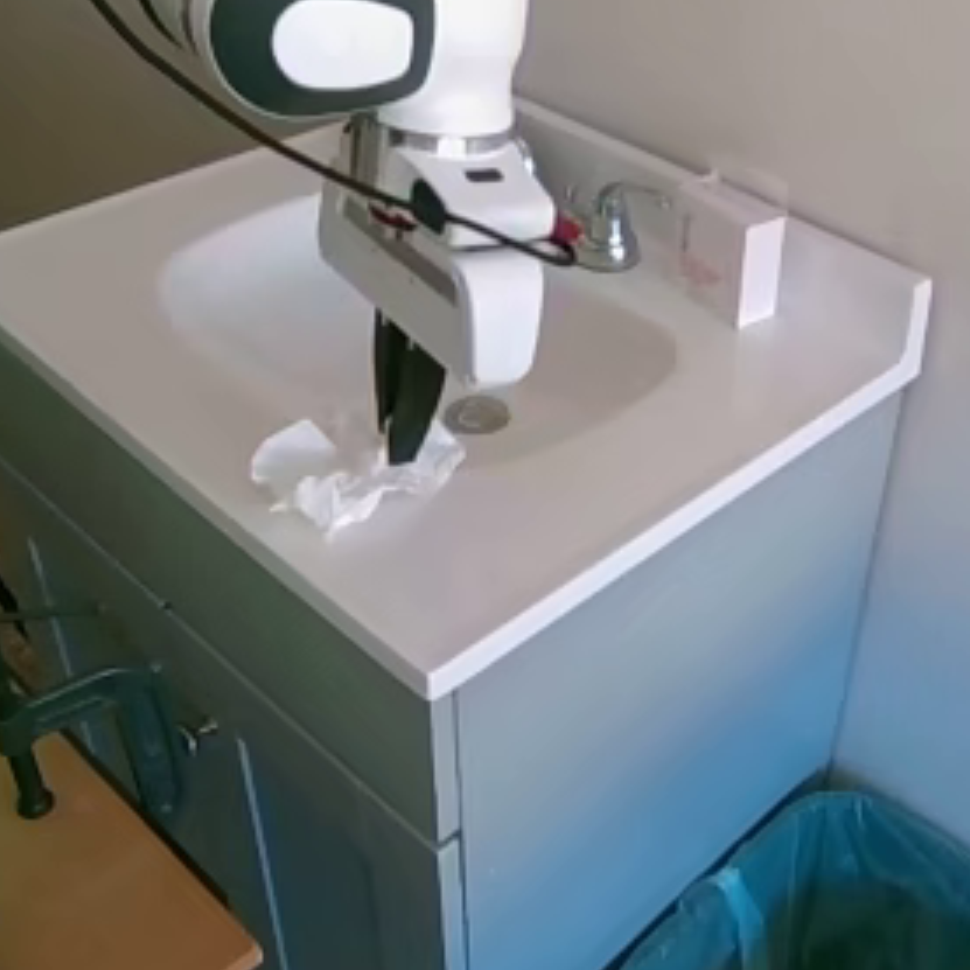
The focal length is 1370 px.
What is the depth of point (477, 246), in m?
0.72
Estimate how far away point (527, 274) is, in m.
0.72
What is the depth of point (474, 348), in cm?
72.1
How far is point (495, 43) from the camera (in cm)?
70.8
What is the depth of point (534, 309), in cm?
73.3
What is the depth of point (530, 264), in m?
0.73
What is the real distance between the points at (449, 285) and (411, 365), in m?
0.08
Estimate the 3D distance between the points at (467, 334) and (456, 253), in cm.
4.3
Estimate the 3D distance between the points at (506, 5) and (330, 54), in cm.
10.2
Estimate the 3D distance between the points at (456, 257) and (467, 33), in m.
0.11
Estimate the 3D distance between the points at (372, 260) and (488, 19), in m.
0.17
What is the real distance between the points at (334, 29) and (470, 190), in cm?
10.8
